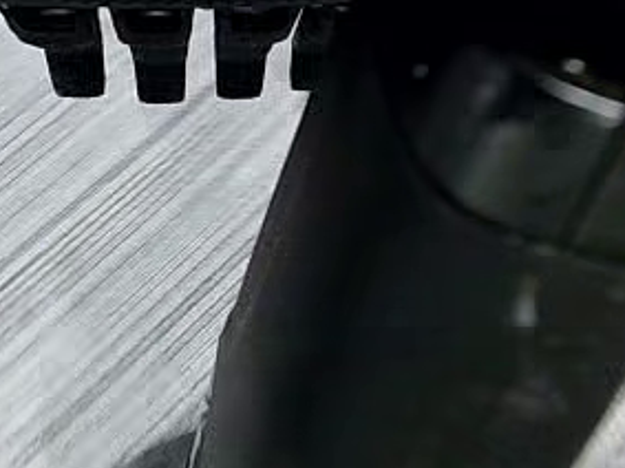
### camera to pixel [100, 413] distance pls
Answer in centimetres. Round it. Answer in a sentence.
The distance between the lens and pixel [100, 413] is 58 centimeters.

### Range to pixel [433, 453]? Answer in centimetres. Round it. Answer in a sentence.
Seen from the camera, pixel [433, 453] lies at a depth of 6 centimeters.

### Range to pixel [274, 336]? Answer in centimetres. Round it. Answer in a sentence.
Looking through the camera, pixel [274, 336] is about 6 centimeters away.

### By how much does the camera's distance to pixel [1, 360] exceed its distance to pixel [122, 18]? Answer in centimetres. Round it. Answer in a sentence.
Taking pixel [122, 18] as the reference, pixel [1, 360] is farther away by 45 centimeters.

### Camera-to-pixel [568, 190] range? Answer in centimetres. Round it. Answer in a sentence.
Pixel [568, 190] sits 5 centimeters from the camera.

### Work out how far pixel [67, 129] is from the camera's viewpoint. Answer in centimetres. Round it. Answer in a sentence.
In this image, the depth of pixel [67, 129] is roughly 65 centimeters.

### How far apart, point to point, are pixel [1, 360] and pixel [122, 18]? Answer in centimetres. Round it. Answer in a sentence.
The estimated distance from pixel [122, 18] to pixel [1, 360] is 54 centimeters.

